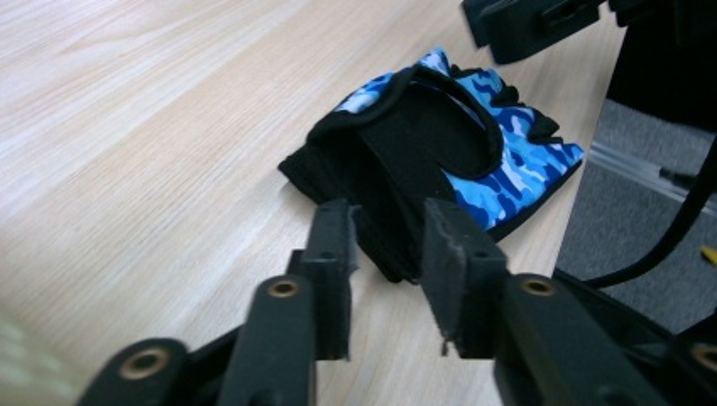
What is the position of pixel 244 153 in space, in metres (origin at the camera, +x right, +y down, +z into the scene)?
(-0.053, -0.023, 0.169)

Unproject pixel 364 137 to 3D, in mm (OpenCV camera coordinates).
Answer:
(2, -24, 136)

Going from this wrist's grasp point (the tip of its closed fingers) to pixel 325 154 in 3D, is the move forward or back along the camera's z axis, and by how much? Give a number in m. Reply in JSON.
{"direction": "forward", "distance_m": 0.030}

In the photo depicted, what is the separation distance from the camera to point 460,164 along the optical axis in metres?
0.15

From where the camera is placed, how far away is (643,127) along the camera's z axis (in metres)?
1.44

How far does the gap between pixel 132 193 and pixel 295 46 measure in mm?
123

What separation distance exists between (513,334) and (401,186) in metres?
0.07

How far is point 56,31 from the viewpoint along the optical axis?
7.85 inches

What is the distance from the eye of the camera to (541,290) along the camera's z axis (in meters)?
0.07

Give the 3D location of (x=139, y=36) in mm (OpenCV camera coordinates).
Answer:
(-123, -94, 205)

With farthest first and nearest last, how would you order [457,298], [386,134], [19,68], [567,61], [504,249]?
[567,61] > [19,68] > [504,249] > [386,134] > [457,298]

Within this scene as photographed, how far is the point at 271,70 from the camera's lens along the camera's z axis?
0.20 metres

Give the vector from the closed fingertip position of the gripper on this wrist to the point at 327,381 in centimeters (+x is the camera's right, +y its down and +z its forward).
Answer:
(-2.0, 5.2, 0.9)

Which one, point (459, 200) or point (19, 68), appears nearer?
point (459, 200)

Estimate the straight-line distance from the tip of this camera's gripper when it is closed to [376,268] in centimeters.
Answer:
3.7

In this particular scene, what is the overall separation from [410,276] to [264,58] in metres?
0.15

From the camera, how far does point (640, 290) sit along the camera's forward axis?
102.7 centimetres

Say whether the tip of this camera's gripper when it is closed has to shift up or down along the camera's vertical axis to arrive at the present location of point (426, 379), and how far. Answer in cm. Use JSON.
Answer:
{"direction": "down", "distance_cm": 5.3}

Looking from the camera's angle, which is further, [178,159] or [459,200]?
[178,159]

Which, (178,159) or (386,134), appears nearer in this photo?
(386,134)

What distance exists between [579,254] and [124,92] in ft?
3.90

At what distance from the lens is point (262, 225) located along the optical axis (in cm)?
15.0

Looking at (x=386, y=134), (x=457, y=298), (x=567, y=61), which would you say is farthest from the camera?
(x=567, y=61)

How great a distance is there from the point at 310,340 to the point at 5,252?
0.14 metres

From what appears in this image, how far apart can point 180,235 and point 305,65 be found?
11.8 cm

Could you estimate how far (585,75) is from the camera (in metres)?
0.23

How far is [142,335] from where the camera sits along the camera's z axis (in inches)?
4.83
